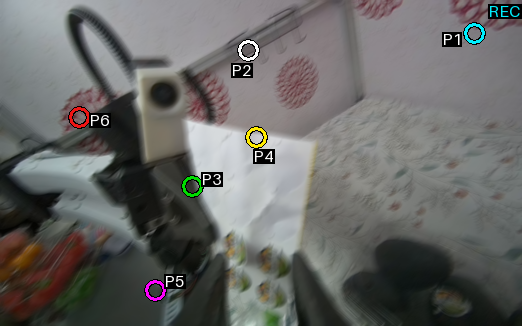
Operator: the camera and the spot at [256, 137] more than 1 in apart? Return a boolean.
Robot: true
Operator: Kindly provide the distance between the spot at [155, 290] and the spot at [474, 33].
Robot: 37.1 in
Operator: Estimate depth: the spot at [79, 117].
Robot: 21.0 in
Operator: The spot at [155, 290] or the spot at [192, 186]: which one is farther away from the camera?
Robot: the spot at [155, 290]
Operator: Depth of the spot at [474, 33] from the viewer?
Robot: 16.1 in
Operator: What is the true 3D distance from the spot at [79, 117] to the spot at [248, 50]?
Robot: 21.1 in
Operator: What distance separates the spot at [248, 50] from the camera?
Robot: 23.0 in
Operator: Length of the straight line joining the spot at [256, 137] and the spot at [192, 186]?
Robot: 3.3 in
